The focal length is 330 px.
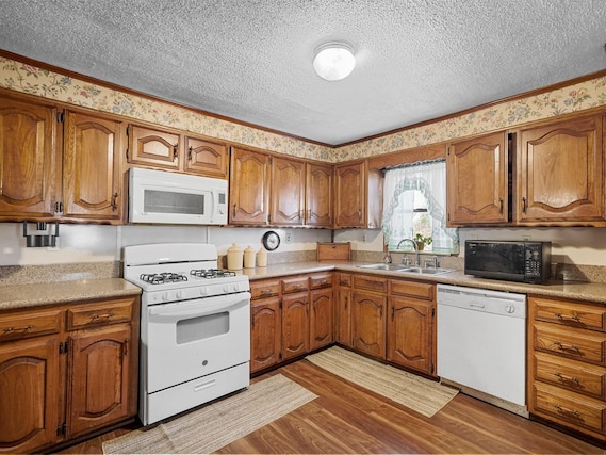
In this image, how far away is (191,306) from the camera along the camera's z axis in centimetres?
231

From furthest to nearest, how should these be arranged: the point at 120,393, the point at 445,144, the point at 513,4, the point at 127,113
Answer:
the point at 445,144 > the point at 127,113 > the point at 120,393 > the point at 513,4

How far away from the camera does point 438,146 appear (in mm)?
3113

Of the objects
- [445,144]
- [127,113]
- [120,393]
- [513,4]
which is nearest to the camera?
[513,4]

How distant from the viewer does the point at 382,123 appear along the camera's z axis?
3333mm

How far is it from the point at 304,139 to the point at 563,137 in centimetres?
248

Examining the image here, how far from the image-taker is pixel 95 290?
211cm

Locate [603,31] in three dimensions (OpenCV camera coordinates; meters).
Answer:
(1.66, -1.08, 1.77)

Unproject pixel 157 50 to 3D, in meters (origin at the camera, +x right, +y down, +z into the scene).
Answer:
(-0.90, -1.09, 2.02)

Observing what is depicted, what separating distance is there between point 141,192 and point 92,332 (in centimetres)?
103

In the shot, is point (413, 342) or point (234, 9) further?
point (413, 342)

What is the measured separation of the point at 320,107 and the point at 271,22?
1199mm

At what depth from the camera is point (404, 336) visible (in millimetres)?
2936

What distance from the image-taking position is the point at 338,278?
11.6 ft

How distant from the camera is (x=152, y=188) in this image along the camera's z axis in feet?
8.44

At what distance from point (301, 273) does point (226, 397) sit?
124 centimetres

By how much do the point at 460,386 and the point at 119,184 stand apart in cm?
310

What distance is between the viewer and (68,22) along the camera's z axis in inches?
69.9

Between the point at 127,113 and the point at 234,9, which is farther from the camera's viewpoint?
the point at 127,113

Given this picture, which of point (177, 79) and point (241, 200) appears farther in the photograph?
point (241, 200)

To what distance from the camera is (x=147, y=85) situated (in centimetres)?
251

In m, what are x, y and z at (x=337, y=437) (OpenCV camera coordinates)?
(0.22, 1.33, 2.06)

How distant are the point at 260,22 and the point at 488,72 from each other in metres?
1.61
